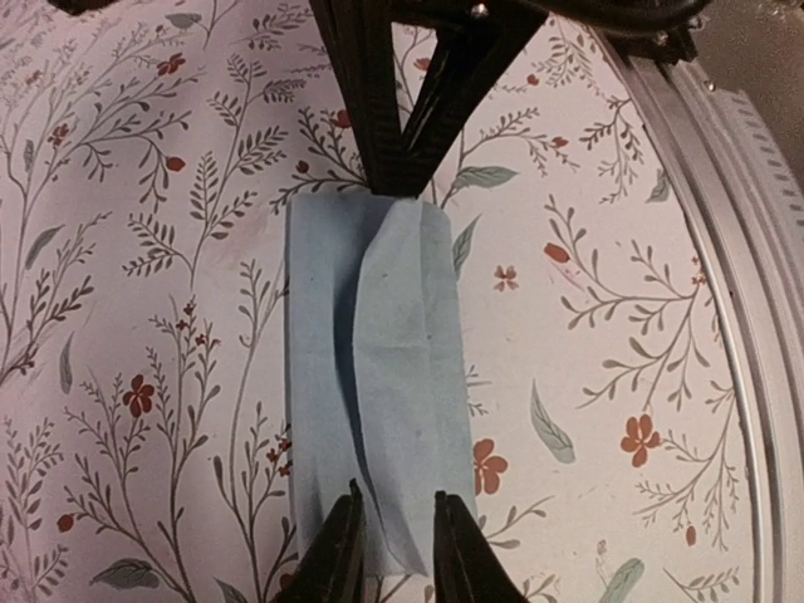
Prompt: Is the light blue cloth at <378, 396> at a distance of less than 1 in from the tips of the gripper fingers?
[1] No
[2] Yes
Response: 1

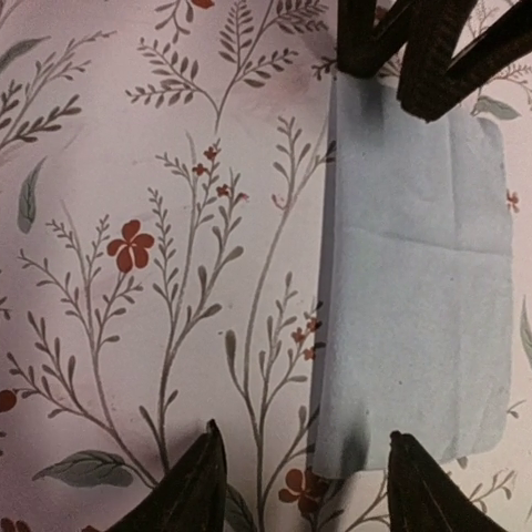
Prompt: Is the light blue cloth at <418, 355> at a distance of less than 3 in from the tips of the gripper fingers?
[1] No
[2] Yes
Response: 2

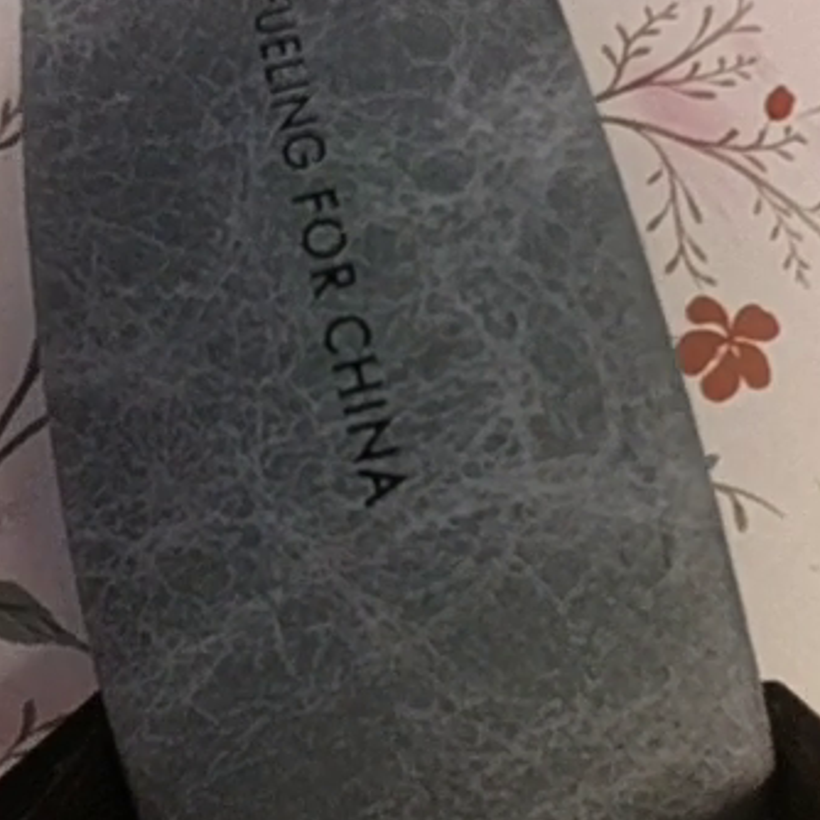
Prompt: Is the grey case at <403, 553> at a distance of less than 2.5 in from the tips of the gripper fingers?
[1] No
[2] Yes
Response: 2

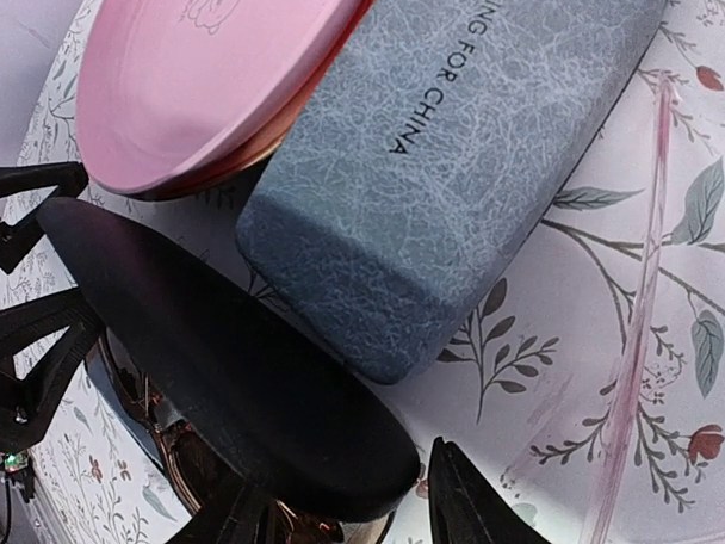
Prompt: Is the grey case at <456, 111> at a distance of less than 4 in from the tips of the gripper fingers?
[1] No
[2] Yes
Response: 2

